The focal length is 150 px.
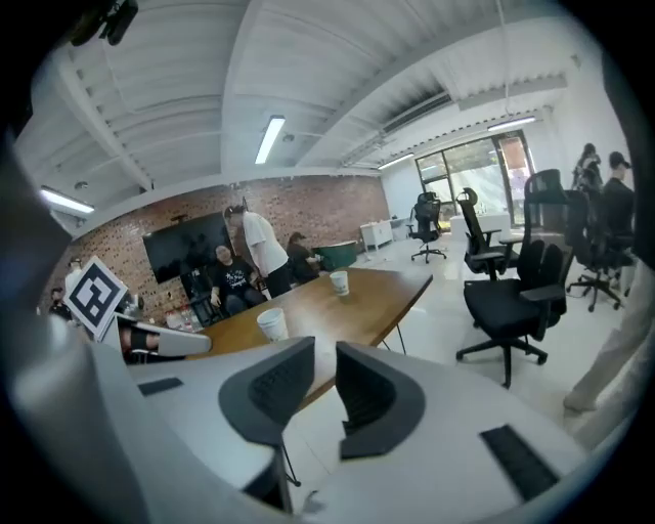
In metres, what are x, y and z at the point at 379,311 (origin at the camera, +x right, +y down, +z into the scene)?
(0.172, 0.166, 0.464)

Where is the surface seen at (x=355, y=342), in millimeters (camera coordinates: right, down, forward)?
(77, 211, 362)

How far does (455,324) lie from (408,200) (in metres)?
4.744

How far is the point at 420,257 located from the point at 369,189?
10.522 ft

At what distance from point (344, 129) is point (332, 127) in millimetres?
622

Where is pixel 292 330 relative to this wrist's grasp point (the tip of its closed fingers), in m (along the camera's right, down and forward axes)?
(-0.104, 0.185, 0.380)

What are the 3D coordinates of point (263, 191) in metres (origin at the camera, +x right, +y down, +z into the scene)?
(-1.368, -1.500, 3.130)

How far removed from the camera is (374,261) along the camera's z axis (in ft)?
11.413

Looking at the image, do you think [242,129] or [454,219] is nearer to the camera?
[242,129]

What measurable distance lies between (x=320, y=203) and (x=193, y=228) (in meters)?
2.936

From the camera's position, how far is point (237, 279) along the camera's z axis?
5.466 feet

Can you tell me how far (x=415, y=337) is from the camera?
1.126m

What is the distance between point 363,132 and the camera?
282.2 centimetres

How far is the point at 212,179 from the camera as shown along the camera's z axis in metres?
2.514

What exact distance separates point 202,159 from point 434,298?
431.6cm

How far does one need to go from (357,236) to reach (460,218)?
2826 mm

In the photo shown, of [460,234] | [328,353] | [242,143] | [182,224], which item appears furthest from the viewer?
[460,234]

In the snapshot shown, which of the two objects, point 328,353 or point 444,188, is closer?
point 328,353

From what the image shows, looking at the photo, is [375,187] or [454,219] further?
[375,187]

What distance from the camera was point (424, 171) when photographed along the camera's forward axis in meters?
4.063

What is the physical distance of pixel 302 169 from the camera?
141.89 inches

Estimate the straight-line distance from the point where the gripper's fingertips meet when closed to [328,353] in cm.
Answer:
30.3

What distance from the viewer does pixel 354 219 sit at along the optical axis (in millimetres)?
4545

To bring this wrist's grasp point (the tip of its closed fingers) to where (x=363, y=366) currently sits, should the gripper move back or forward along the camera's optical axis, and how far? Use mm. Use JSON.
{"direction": "back", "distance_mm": 31}

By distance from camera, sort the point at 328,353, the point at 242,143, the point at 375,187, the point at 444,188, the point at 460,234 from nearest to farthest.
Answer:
the point at 328,353 < the point at 242,143 < the point at 460,234 < the point at 444,188 < the point at 375,187

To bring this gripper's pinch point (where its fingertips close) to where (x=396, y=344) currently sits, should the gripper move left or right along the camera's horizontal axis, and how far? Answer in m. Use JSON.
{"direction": "right", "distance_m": 0.598}

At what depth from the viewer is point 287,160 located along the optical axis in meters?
3.372
